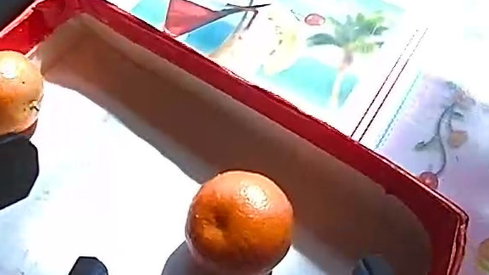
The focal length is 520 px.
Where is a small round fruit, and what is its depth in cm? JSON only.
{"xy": [4, 89], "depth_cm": 19.8}
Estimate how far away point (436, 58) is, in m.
0.218
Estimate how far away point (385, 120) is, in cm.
20.4
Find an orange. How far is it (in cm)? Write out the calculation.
Position in the image: (240, 223)
Endpoints: (186, 224), (292, 224)
Apparent span = 292 − 186 = 106 px
Physical span ≈ 3.3 cm
Depth = focal length × physical span / apparent span = 520 × 3.3 / 106 = 16.2 cm
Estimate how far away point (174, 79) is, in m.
0.212
